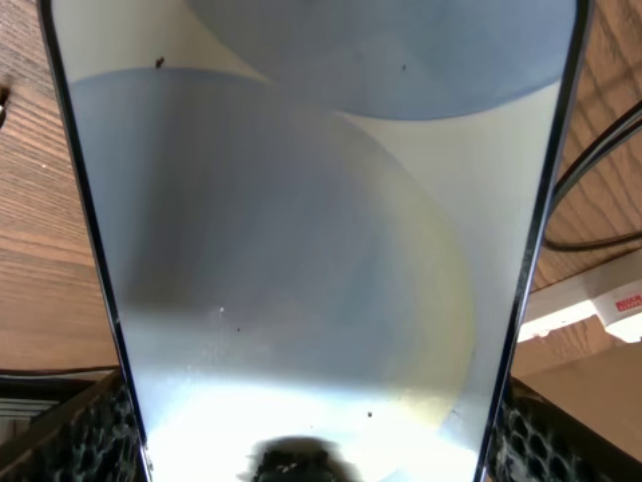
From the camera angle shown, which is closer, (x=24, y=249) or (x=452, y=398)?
(x=452, y=398)

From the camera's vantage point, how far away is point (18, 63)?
0.436 ft

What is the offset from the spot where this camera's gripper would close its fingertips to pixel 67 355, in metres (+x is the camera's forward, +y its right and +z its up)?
(0.231, -0.191, -0.053)

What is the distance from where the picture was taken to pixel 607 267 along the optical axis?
1.161 ft

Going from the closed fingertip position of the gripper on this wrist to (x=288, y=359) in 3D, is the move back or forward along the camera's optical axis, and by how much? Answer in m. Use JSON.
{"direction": "back", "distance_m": 0.018}

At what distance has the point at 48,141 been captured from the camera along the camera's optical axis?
0.16 metres

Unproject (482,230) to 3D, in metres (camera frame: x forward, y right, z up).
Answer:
(0.068, 0.025, 0.002)

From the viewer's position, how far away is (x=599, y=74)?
17.8cm

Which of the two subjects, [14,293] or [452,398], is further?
[14,293]

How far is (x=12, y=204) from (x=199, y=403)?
15.5cm

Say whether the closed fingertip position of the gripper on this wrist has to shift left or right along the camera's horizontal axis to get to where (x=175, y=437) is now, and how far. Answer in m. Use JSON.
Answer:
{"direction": "left", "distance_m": 0.028}

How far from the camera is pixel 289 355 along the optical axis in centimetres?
7.7

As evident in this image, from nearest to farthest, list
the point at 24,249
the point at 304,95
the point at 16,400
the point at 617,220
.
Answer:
the point at 304,95 → the point at 24,249 → the point at 617,220 → the point at 16,400

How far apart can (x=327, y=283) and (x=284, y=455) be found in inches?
1.59

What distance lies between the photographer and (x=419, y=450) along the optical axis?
0.09 meters

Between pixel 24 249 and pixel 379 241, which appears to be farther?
pixel 24 249

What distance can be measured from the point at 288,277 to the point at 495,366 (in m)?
0.04

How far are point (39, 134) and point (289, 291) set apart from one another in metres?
0.14

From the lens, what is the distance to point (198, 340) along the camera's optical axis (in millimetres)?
76

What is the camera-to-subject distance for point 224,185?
0.213 feet

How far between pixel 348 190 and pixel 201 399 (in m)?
0.05

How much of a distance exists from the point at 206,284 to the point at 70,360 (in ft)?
1.08

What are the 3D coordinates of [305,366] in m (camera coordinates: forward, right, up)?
(0.078, -0.003, -0.022)

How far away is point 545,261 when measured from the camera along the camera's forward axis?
33.2cm

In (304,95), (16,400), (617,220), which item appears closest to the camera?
(304,95)

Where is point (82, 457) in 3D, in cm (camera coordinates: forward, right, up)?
(7.1, -4.0, -3.6)

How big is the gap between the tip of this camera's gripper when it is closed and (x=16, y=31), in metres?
0.13
